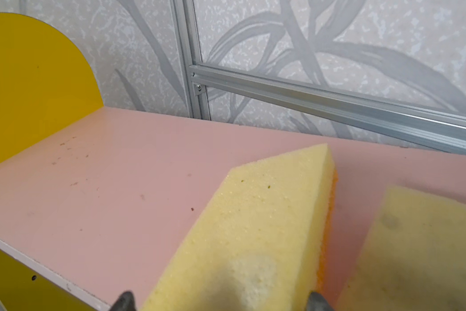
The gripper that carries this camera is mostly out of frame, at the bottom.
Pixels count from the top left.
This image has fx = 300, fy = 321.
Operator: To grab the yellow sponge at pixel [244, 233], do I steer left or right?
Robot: right
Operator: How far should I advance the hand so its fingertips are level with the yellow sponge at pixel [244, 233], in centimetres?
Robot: approx. 3.7 cm
